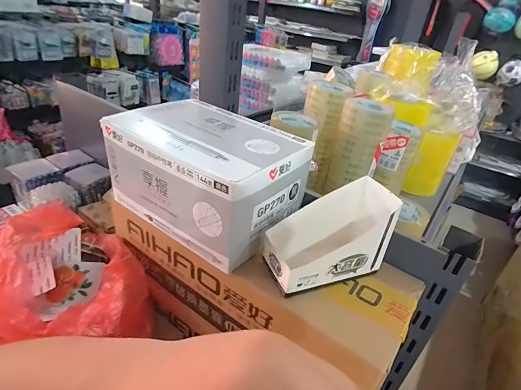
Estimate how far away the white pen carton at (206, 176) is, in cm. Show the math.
Edges: (100, 127), (301, 202)
True span ≈ 28.0 cm
Span in pixels = sqrt((301 - 100)^2 + (202 - 127)^2) = 215 px
Focal length ≈ 320 px
Distance from the camera = focal length * true span / span in pixels = 320 * 28.0 / 215 = 41.7 cm
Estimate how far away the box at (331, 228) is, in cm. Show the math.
Edges: (268, 267), (402, 201)
True span ≈ 16.9 cm
Span in pixels = sqrt((402 - 268)^2 + (267 - 201)^2) = 149 px
Distance from the camera = focal length * true span / span in pixels = 320 * 16.9 / 149 = 36.3 cm
